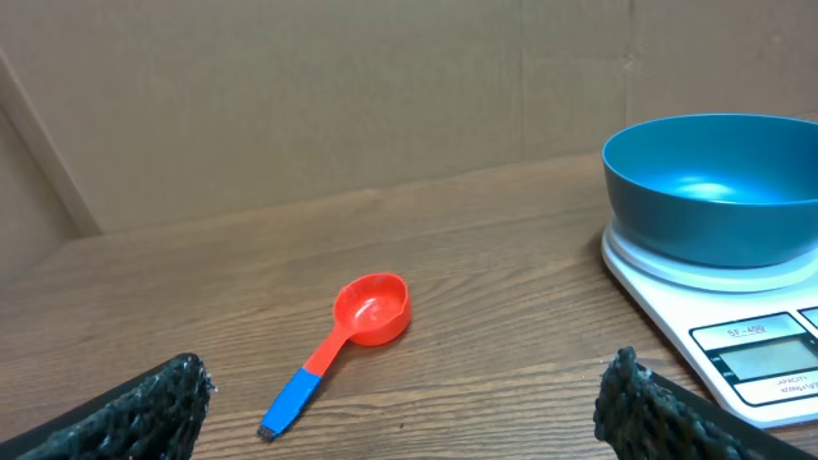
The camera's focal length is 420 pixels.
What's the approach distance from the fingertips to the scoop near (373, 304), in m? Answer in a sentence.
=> Measured along the approach axis, the fingertips are short of the scoop near (373, 304) by 0.22 meters.
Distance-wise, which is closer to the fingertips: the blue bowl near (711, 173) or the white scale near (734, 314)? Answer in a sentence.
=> Of the two candidates, the blue bowl near (711, 173) and the white scale near (734, 314), the one nearest the TCP is the white scale.
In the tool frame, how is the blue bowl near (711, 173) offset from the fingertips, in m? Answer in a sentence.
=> In the gripper's own frame, the offset from the fingertips to the blue bowl near (711, 173) is 0.27 meters right, 0.04 meters down and 0.29 meters forward.
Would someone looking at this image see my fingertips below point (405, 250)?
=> Yes.
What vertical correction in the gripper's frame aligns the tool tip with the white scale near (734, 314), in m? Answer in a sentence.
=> In the gripper's frame, the vertical correction needed to align with the white scale near (734, 314) is 0.10 meters down.
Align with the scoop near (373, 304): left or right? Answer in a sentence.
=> From the hand's current position, the scoop near (373, 304) is to the left.
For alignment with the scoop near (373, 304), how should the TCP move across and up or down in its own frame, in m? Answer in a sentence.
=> To line the gripper up with the scoop near (373, 304) in its own frame, it should move 0.03 meters left and 0.14 meters down.
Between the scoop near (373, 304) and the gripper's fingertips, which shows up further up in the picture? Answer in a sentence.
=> In the picture, the scoop near (373, 304) appears further up.
